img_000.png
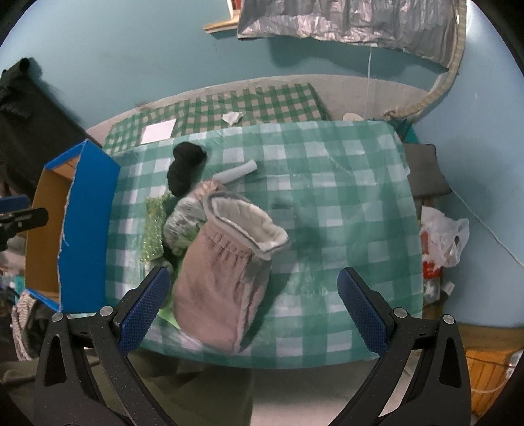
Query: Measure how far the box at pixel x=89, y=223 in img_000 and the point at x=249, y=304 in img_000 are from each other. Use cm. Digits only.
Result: 30.4
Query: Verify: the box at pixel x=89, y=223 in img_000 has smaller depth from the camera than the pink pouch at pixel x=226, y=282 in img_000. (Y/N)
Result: N
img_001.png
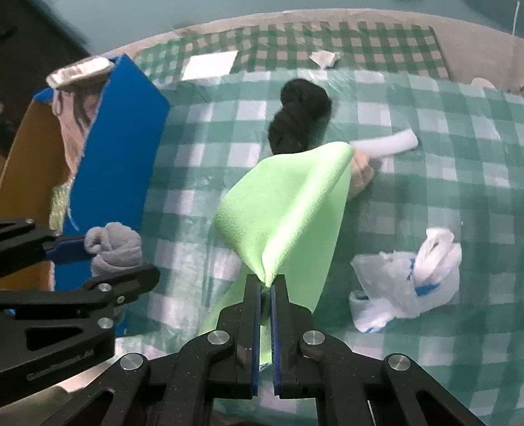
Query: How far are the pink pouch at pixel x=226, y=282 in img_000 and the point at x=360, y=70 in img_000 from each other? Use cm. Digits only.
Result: 101.3
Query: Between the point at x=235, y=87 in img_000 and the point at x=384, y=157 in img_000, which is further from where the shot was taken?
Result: point at x=235, y=87 in img_000
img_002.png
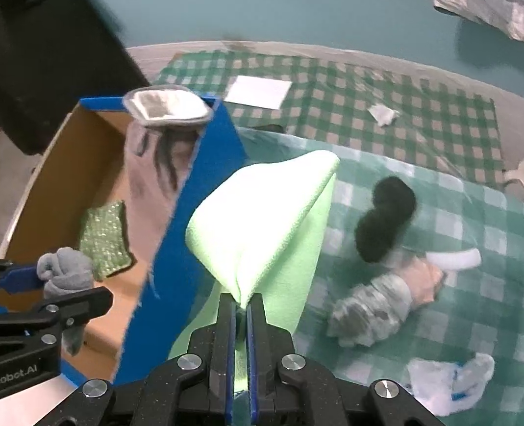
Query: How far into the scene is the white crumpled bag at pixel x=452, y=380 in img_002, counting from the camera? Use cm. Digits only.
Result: 20.6
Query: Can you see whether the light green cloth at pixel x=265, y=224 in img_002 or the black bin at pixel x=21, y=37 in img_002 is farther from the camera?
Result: black bin
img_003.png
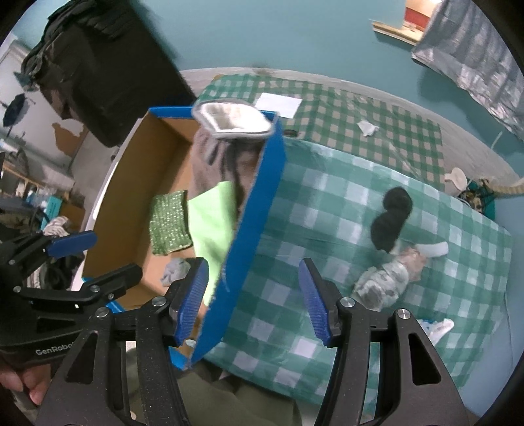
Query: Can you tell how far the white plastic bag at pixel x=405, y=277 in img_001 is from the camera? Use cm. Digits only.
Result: 18.9
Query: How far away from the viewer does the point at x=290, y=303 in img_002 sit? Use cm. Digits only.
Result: 14.7
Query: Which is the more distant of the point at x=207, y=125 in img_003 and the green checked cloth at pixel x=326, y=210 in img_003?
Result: green checked cloth at pixel x=326, y=210 in img_003
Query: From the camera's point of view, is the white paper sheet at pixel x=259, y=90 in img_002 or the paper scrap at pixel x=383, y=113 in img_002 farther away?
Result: white paper sheet
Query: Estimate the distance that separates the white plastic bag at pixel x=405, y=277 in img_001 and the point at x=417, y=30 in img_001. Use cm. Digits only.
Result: 85.1
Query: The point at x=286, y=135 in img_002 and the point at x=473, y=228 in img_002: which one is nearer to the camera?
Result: point at x=473, y=228 in img_002
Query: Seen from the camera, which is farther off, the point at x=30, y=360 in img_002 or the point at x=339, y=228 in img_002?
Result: point at x=339, y=228 in img_002
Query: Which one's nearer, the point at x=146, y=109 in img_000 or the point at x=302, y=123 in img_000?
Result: point at x=302, y=123 in img_000
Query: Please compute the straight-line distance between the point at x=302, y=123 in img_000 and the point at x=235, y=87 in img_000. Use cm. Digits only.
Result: 67.1
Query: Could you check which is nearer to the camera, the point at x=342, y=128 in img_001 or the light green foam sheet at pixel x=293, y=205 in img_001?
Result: light green foam sheet at pixel x=293, y=205 in img_001
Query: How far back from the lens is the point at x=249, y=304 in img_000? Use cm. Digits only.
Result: 20.7
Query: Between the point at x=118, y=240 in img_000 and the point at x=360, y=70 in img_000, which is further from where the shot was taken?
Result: point at x=360, y=70 in img_000
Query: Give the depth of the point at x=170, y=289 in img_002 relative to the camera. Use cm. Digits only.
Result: 26.1
